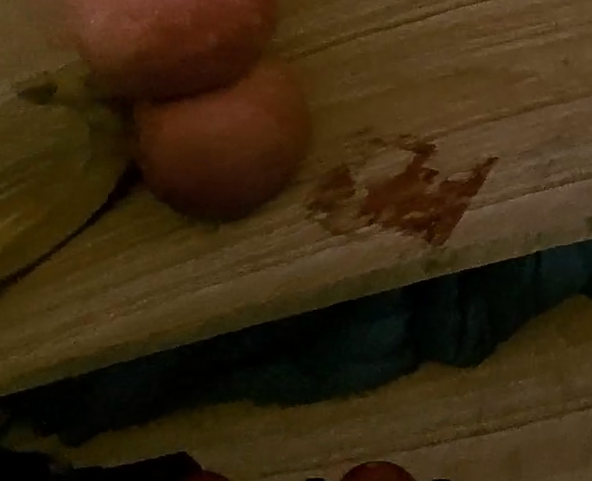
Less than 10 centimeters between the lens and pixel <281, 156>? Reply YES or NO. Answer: NO.
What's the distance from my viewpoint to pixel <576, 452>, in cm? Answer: Roughly 19.8 centimeters.
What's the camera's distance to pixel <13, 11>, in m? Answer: Roughly 0.273 meters.
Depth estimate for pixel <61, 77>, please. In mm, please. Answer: Roughly 216 millimeters.
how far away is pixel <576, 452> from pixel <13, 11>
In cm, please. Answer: Roughly 30.4 centimeters.
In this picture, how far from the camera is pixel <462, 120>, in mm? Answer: Roughly 232 millimeters.
